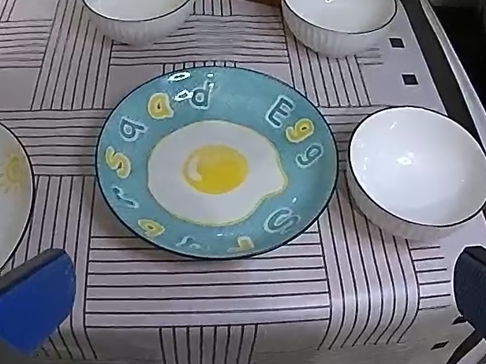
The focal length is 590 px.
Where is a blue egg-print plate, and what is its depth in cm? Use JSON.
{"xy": [211, 160], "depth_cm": 49.8}
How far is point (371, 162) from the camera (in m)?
0.478
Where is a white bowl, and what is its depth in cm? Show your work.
Position in the image: (417, 178)
Edge pixels: (350, 141), (481, 206)
Apparent size = sqrt((481 - 350)**2 + (206 - 141)**2) = 146 px
Physical size ~ 12.0 cm
Depth = focal length * physical size / apparent size = 590 * 12.0 / 146 = 48.5 cm
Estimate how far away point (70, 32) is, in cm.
60.6
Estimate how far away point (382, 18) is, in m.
0.606
